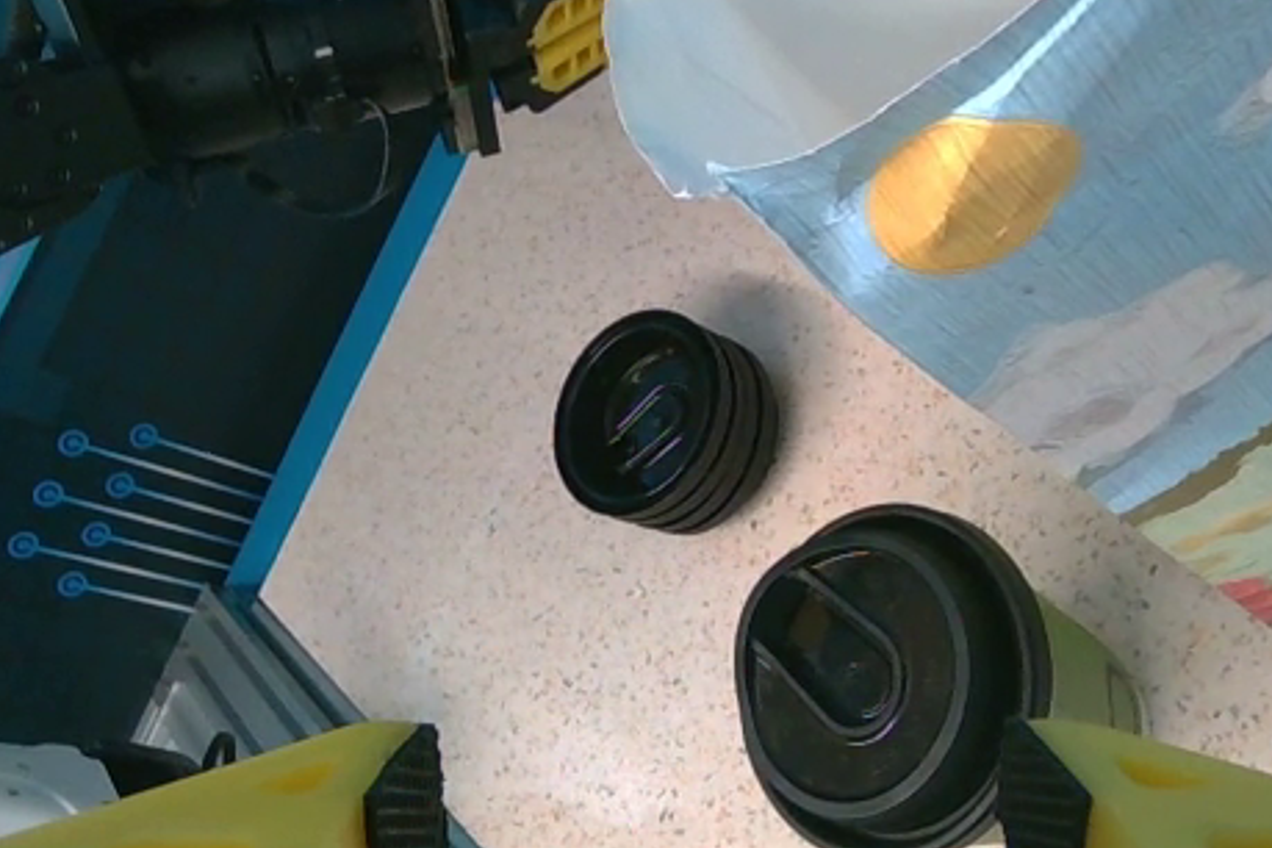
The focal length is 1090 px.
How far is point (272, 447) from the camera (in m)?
0.80
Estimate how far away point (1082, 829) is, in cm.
7.4
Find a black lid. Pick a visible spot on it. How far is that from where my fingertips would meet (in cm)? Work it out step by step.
Where the fingertips would meet: pixel (718, 771), depth ~ 9.3 cm
Black lid: pixel (893, 647), depth ~ 26.2 cm
Ahead = object depth - fingertip depth = 26.2 - 9.3 = 16.9 cm
Right of the fingertips ~ 4.5 cm
Down from the fingertips ~ 3.3 cm
Total distance = sqrt(ahead**2 + right**2 + down**2) = sqrt(16.9**2 + 4.5**2 + 3.3**2) = 17.8 cm
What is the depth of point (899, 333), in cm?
17.1
